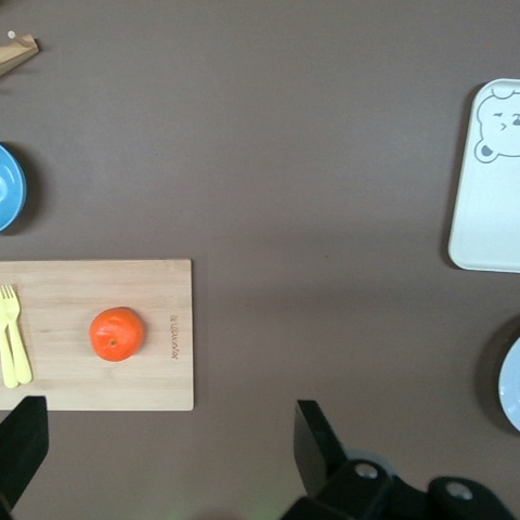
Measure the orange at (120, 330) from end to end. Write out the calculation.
True size ~ 7.5 cm
Opposite edges: (93, 349), (139, 318)
Apparent size = sqrt((139 - 93)**2 + (349 - 318)**2) = 55 px
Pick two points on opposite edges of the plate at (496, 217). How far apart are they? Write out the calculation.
True size ~ 26.7 cm
Opposite edges: (495, 80), (495, 270)
Apparent size = 270 - 80 = 190 px
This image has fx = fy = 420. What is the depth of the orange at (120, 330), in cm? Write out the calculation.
Depth = focal length * true size / apparent size = 420 * 7.5 / 55 = 57.3 cm
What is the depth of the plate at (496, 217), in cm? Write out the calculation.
Depth = focal length * true size / apparent size = 420 * 26.7 / 190 = 59.0 cm
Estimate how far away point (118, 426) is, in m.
0.671
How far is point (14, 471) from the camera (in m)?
0.124
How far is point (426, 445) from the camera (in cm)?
67.3
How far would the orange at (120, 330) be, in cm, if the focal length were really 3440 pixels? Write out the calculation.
Depth = focal length * true size / apparent size = 3440 * 7.5 / 55 = 469.1 cm
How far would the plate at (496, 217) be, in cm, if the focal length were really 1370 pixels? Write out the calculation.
Depth = focal length * true size / apparent size = 1370 * 26.7 / 190 = 192.5 cm
